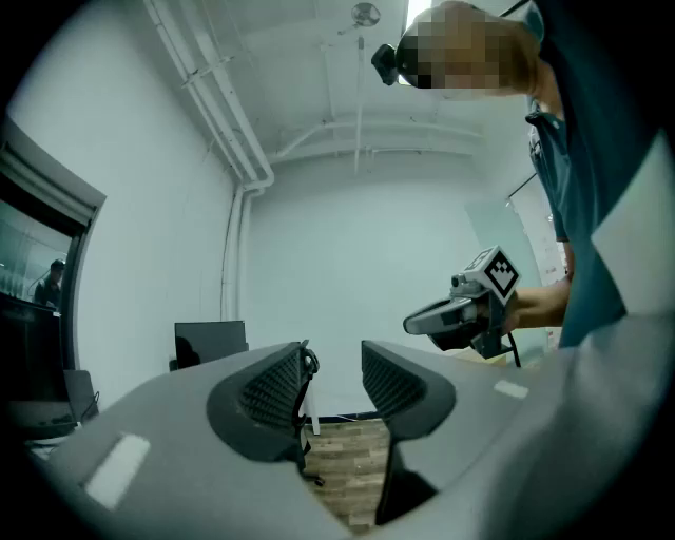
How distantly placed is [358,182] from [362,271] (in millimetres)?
1200

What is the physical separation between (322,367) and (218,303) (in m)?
1.141

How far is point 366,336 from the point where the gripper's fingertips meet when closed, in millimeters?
1545

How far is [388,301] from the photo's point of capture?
1.568m

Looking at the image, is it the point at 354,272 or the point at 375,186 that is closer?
the point at 354,272

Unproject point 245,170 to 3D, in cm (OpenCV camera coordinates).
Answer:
(-101.6, -111.1, 147.5)

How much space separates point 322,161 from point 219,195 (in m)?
1.512

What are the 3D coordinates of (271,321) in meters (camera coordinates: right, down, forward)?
(-0.673, 0.544, 1.555)

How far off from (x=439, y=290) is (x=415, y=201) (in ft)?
3.752

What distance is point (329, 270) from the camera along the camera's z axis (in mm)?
1663

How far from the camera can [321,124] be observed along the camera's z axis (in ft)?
5.059

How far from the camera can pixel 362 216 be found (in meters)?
1.806

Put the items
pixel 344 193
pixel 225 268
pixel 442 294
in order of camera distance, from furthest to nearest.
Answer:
pixel 344 193 > pixel 442 294 > pixel 225 268

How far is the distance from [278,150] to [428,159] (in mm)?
2240

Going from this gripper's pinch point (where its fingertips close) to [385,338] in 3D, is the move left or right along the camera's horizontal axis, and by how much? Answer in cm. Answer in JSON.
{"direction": "right", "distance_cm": 48.8}

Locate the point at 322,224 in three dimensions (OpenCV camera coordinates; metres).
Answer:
(-0.159, -0.523, 1.797)

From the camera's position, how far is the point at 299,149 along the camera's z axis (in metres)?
1.778

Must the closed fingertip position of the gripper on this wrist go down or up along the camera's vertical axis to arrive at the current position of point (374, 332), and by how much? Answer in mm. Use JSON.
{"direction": "down", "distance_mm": 582}

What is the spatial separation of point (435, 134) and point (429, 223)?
146.6cm

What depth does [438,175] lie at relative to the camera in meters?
1.949

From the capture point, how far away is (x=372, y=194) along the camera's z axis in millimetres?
1884

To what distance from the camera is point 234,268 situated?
1.340 metres

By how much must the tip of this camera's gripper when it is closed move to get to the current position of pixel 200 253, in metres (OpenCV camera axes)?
(-1.053, -0.174, 0.904)

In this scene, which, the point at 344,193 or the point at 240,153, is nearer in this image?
the point at 240,153

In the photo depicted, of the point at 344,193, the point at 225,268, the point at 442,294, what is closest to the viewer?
the point at 225,268

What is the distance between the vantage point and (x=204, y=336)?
0.742m

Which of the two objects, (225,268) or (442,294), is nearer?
(225,268)
